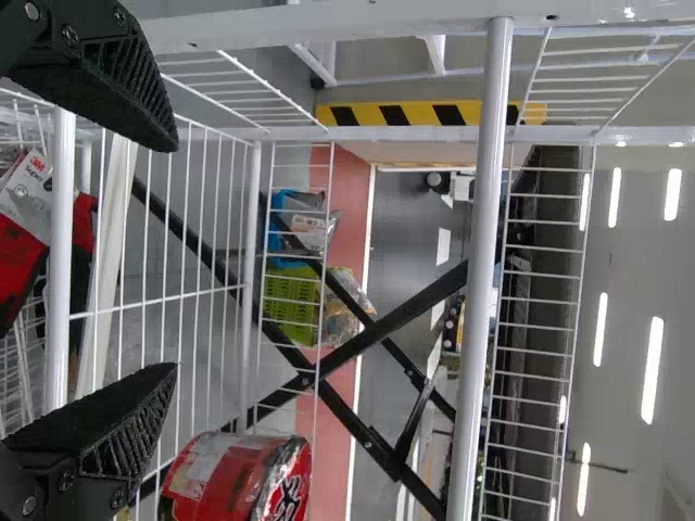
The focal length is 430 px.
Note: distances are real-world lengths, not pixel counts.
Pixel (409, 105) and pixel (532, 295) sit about 1.2 metres from each other.
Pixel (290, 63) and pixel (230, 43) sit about 1.3 metres from each other.
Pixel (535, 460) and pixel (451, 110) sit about 1.2 metres from each other.
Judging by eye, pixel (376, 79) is 1.5 metres from the camera.
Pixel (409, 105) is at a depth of 1.5 metres.
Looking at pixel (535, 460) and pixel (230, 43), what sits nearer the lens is pixel (230, 43).
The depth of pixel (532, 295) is 0.4 metres.
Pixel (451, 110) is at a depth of 1.4 metres.
